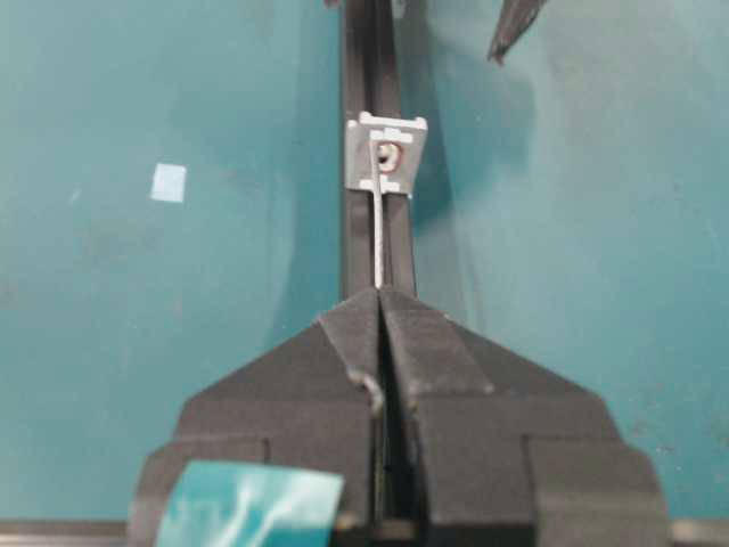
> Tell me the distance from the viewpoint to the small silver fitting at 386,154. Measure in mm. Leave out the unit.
215
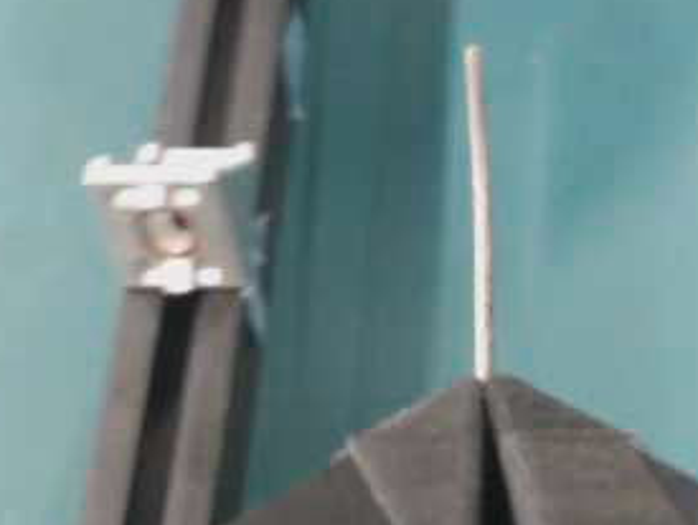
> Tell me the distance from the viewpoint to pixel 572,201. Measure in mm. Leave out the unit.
312
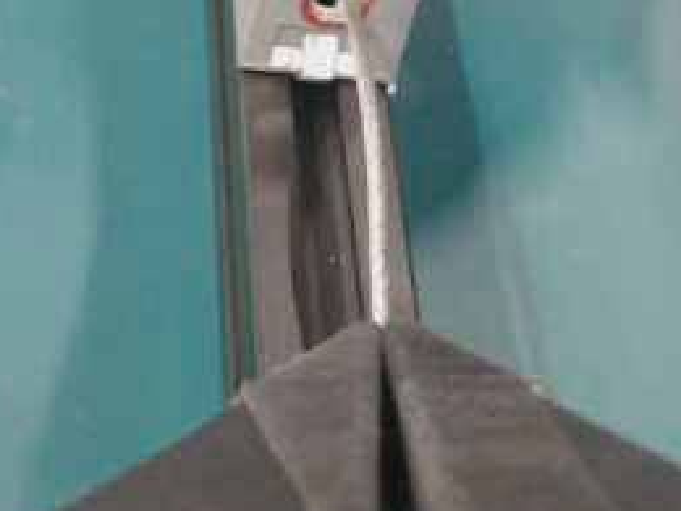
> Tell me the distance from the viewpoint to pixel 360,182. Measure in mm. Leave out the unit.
203
